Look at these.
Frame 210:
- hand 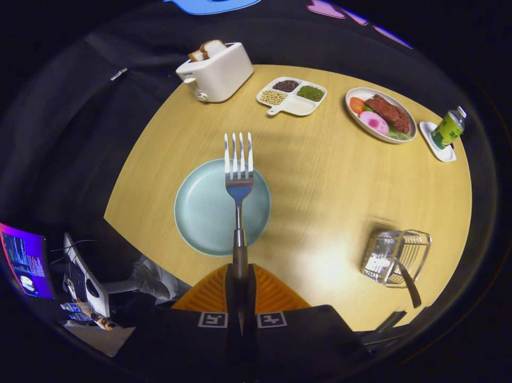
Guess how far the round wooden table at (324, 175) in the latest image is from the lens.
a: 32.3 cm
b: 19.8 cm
a: 32.3 cm

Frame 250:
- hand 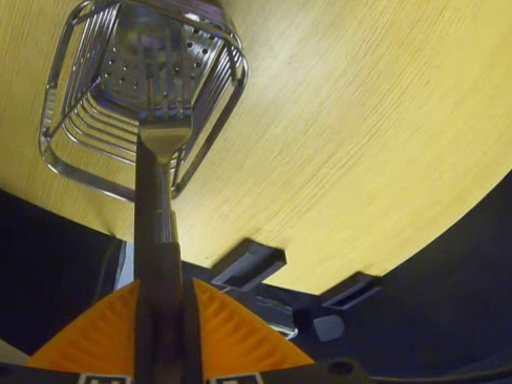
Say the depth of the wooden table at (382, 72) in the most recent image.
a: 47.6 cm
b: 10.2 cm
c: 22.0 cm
c: 22.0 cm

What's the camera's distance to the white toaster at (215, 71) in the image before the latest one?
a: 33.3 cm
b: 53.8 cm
a: 33.3 cm

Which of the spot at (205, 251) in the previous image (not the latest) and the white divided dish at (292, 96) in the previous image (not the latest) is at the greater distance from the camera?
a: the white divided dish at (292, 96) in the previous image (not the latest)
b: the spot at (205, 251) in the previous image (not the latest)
a: the white divided dish at (292, 96) in the previous image (not the latest)

